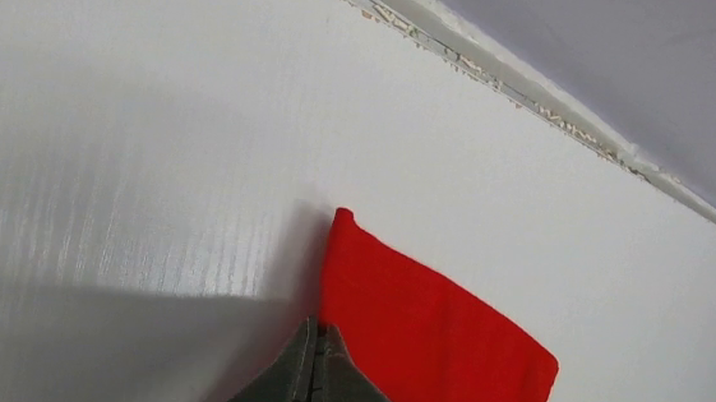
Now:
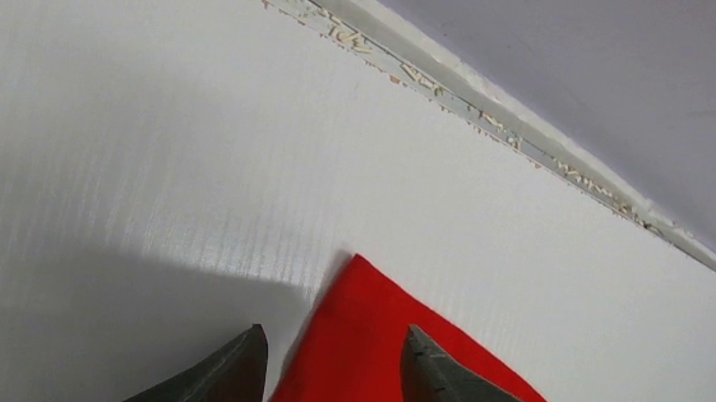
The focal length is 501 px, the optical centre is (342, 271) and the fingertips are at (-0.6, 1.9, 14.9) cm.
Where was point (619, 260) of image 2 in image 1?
[607, 206]
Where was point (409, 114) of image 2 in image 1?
[384, 53]
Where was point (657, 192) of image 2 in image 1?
[642, 135]
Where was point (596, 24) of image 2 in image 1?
out of view
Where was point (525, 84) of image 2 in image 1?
[500, 23]
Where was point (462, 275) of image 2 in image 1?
[447, 223]
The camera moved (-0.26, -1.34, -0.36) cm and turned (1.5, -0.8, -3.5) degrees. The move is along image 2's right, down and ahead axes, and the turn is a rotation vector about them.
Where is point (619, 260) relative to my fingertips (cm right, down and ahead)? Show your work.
Match in image 1: (607, 206)
Lens distortion: small
Without the rotation = (607, 206) rotated by (-1.5, 0.8, 3.5) degrees = (618, 235)
Parallax in y = 235 - 260 = -25 px
Pixels from centre = 235 - 271 = -36 px
Depth = (focal length * move down - pixels from centre * move ahead) / parallax = (501 * (-1.34) - (-36) * (-0.36)) / (-25) = (-671.34 - 12.96) / (-25) = -684.3 / (-25) = 27.4 cm
Right of the camera: about 15.3 cm
Down from the camera: about -0.6 cm
Offset = (right, down, depth) - fingertips = (15.3, -0.6, 27.4) - (-0.6, 1.9, 14.9) = (15.9, -2.5, 12.5) cm
Would closing now pinch that exact spot? no
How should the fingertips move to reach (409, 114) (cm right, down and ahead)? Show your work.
Match in image 1: (384, 53)
Lens distortion: small
Without the rotation = (384, 53) rotated by (-1.5, 0.8, 3.5) degrees = (403, 71)
Parallax in y = 71 - 114 = -43 px
Pixels from centre = 71 - 271 = -200 px
Depth = (focal length * move down - pixels from centre * move ahead) / parallax = (501 * (-1.34) - (-200) * (-0.36)) / (-43) = (-671.34 - 72) / (-43) = -743.34 / (-43) = 17.3 cm
Right of the camera = (x - centre x) * depth / focal length = (409 - 342) * 17.3 / 501 = 2.3 cm
Down from the camera = (y - centre y) * depth / focal length = (114 - 271) * 17.3 / 501 = -5.4 cm
Offset = (right, down, depth) - fingertips = (2.3, -5.4, 17.3) - (-0.6, 1.9, 14.9) = (2.9, -7.3, 2.4) cm
Would closing now pinch that exact spot? no
